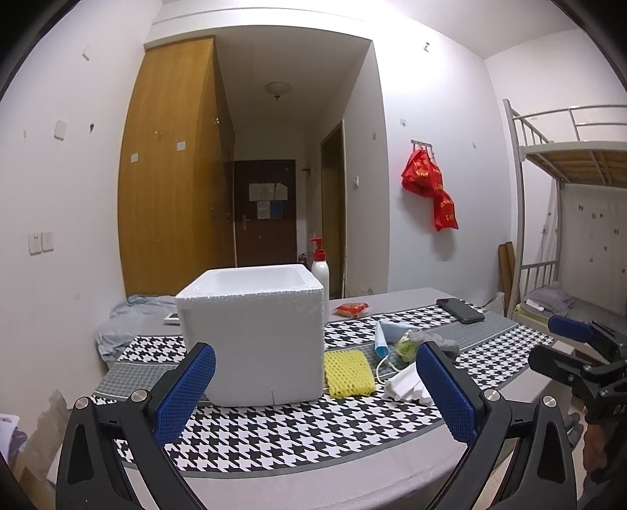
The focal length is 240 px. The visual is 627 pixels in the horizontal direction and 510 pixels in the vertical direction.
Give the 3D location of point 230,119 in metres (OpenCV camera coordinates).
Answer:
(-1.187, -2.159, 2.733)

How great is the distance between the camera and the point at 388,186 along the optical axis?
1.497 meters

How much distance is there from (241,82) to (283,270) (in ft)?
8.642

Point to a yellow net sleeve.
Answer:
(349,373)

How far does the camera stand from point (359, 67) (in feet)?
5.059

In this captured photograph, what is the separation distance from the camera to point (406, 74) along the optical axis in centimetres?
133.1

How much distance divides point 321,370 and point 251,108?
11.138 feet

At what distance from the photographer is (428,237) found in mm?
1627

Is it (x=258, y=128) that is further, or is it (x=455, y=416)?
(x=258, y=128)

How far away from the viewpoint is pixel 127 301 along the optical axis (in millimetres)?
1267

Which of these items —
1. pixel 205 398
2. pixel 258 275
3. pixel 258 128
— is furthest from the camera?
pixel 258 128

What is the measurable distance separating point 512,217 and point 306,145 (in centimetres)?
328.2

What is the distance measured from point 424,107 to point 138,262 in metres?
2.387

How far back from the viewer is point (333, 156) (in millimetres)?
2756

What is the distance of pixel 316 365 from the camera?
0.294 metres

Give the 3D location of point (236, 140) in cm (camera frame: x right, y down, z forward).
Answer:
(-133.2, -224.6, 348.6)

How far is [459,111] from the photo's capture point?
4.910ft

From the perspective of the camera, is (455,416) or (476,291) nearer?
(455,416)

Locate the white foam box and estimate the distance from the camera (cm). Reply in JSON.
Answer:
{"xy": [255, 334], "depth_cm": 28.1}
